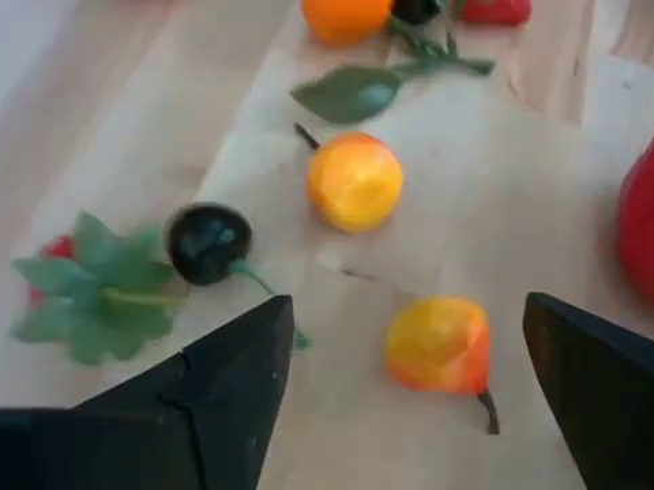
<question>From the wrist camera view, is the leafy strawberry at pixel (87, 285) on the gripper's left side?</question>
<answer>yes</answer>
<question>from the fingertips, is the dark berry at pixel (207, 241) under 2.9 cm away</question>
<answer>no</answer>
